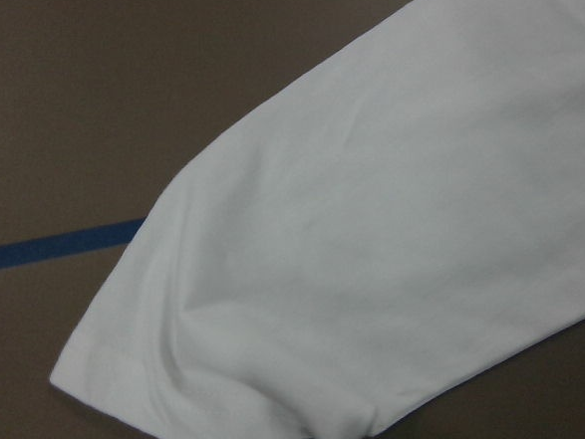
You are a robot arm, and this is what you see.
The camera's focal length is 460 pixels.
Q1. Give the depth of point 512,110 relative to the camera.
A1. About 258 millimetres.

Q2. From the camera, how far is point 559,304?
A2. Point 559,304 sits about 227 millimetres away.

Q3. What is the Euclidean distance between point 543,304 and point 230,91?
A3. Straight line: 192 millimetres.

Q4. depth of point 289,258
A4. Roughly 222 millimetres.

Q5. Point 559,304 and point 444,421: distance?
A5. Close to 82 millimetres.

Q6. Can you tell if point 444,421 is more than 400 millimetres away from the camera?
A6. Nope

